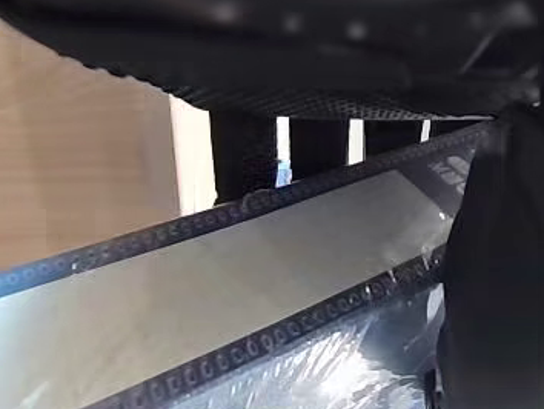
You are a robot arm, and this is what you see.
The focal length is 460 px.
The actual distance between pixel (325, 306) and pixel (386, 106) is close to 3.4 cm.
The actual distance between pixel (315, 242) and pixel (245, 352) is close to 2.3 cm.
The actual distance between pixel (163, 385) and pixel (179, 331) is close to 0.9 cm.
